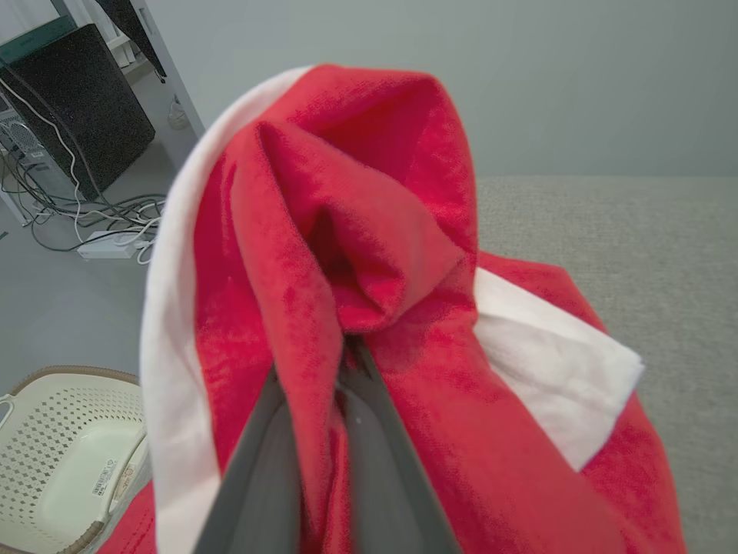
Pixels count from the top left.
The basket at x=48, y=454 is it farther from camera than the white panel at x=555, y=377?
Yes.
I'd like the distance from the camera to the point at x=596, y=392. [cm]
11.4 cm.
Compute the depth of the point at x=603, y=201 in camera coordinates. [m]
0.260 m.
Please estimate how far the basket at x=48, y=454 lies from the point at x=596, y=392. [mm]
750 mm.
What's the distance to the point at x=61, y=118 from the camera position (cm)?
98.8 cm.
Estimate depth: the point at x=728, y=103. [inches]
17.5 in.
